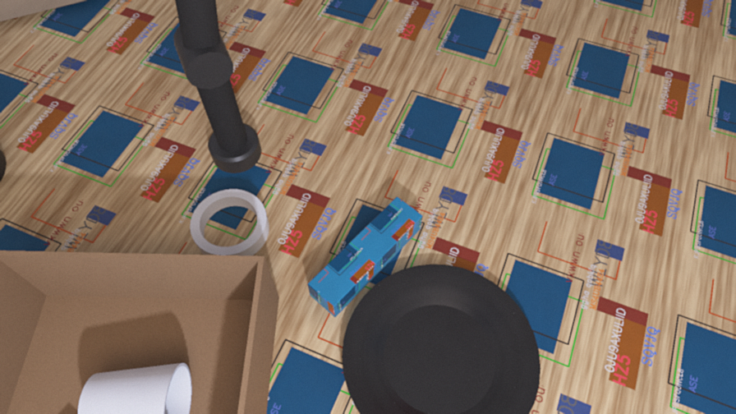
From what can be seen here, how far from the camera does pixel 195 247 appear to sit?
0.75m

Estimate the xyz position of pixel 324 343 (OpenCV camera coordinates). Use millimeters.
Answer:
(-52, 166, 683)

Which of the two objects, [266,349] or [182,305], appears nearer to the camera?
[266,349]

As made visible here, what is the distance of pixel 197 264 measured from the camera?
62.0 cm

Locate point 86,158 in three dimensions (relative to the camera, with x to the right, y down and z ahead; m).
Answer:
(-0.412, -0.070, 0.824)

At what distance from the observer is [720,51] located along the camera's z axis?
3.065 feet

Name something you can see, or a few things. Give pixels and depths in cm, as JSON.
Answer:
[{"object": "plate", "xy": [439, 347], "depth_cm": 67.7}, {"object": "box", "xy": [365, 256], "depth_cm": 70.0}]

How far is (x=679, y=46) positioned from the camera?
0.94 metres

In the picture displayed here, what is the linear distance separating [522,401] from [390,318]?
17.7cm

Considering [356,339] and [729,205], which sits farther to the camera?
[729,205]

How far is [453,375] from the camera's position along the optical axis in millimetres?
659

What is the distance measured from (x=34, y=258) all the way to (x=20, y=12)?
56.2cm

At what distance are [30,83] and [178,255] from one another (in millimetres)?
508

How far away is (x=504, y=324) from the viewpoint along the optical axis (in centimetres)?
68.3

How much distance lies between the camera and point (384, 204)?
0.78 m

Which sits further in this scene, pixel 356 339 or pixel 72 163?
pixel 72 163

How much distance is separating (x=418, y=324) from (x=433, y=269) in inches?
2.88

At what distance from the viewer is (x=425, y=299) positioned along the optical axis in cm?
70.5
